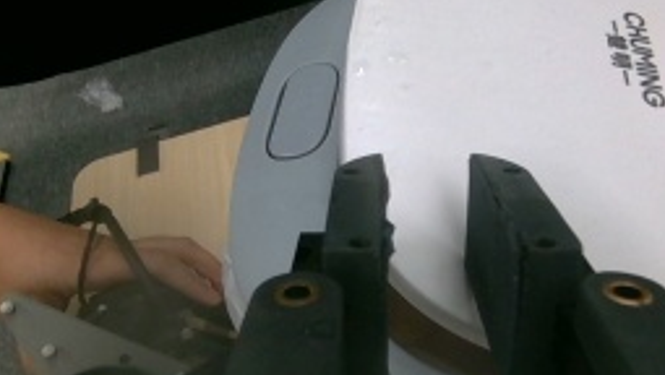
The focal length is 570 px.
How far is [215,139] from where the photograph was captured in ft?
1.760

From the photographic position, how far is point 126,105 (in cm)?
164.2

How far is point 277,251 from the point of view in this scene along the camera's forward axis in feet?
0.512

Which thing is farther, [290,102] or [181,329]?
[181,329]

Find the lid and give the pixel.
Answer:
(611, 92)

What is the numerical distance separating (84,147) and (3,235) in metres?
1.325

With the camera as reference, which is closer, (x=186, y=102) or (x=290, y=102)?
(x=290, y=102)

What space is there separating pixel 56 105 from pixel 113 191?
4.429 feet

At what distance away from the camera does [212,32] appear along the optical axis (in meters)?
1.760

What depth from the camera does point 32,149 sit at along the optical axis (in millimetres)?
1608

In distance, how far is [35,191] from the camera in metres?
1.514

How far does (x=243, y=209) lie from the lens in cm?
16.9

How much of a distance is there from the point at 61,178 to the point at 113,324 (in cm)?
135.7

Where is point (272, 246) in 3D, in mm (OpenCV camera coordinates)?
(-16, 16, 158)

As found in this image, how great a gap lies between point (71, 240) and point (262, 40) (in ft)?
4.702

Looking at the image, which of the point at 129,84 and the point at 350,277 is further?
the point at 129,84

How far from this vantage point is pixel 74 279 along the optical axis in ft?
1.086

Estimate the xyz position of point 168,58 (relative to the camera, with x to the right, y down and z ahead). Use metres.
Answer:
(-0.490, -0.389, 1.730)
